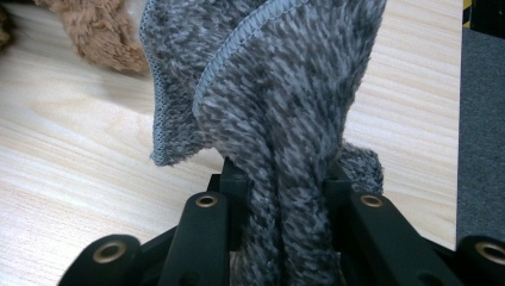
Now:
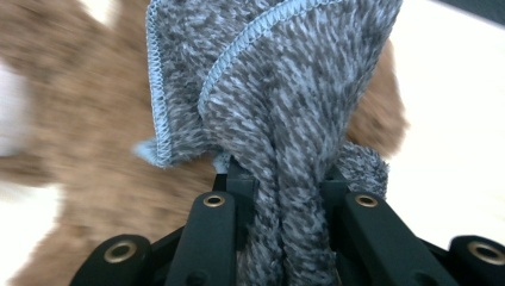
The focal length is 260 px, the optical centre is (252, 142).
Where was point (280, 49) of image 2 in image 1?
moved
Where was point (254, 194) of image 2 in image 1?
moved
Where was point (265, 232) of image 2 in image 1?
moved
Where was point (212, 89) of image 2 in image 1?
moved
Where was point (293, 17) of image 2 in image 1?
moved
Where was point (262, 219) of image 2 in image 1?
moved
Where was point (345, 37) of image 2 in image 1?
moved
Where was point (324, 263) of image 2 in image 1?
on the gripper
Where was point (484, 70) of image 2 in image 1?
out of view
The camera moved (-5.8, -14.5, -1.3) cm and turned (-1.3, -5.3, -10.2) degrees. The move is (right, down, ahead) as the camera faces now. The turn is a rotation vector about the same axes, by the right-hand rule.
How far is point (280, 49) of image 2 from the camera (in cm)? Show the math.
Same point in image 1: it moved, so can't triangulate
Depth ≈ 7.6 cm
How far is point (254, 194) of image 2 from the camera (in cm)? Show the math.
Same point in image 1: it moved, so can't triangulate
Depth ≈ 8.1 cm
